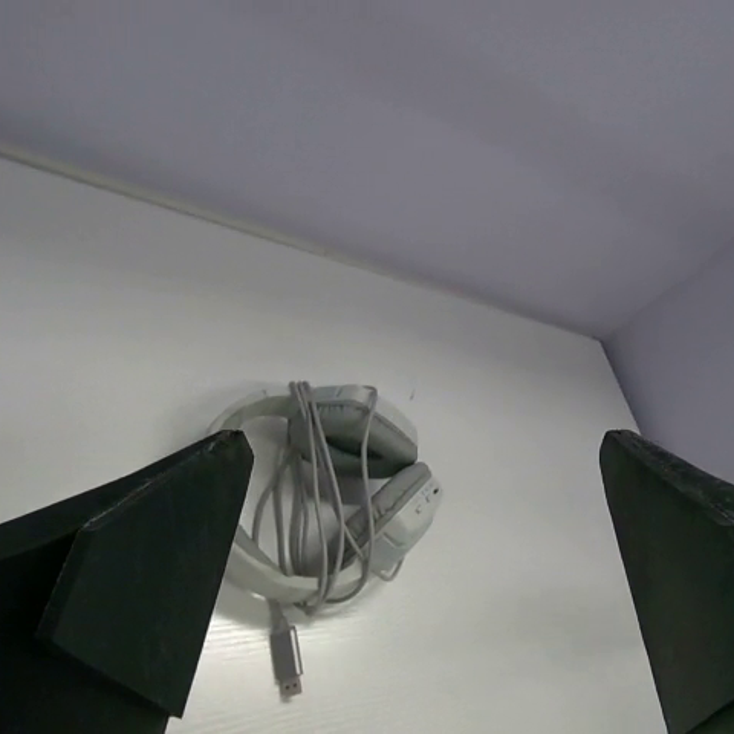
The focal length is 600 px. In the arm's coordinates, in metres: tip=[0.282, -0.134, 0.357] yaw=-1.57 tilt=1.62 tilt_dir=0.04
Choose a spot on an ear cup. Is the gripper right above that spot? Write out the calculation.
Ear cup: at (392, 451)
Going straight down, the gripper lands at: (108, 724)
Gap right in the picture ≈ 0.139 m
Gap up in the picture ≈ 0.214 m
Picture right, in the arm's axes = (cos(yaw), sin(yaw)) = (cos(-1.57), sin(-1.57)) = (0.001, -1.000)
Picture up, in the arm's axes = (-sin(yaw), cos(yaw)) = (1.000, 0.001)
Move = gap right × picture right + gap up × picture up = 0.139 × (0.001, -1.000) + 0.214 × (1.000, 0.001) = (0.214, -0.139) m
Goal = tip + move = (0.282, -0.134) + (0.214, -0.139) = (0.496, -0.273) m
Length of the move = √(0.214² + (-0.139)²) = 0.255 m
Lined up (within 0.02 m)? 0.255 ≥ 0.02, so no
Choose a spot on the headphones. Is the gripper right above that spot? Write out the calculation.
Headphones: at (344, 431)
Going straight down, the gripper lands at: (108, 724)
Gap right in the picture ≈ 0.095 m
Gap up in the picture ≈ 0.220 m
Picture right, in the arm's axes = (cos(yaw), sin(yaw)) = (cos(-1.57), sin(-1.57)) = (0.001, -1.000)
Picture up, in the arm's axes = (-sin(yaw), cos(yaw)) = (1.000, 0.001)
Move = gap right × picture right + gap up × picture up = 0.095 × (0.001, -1.000) + 0.220 × (1.000, 0.001) = (0.220, -0.095) m
Goal = tip + move = (0.282, -0.134) + (0.220, -0.095) = (0.502, -0.229) m
Length of the move = √(0.220² + (-0.095)²) = 0.240 m
Lined up (within 0.02 m)? 0.240 ≥ 0.02, so no
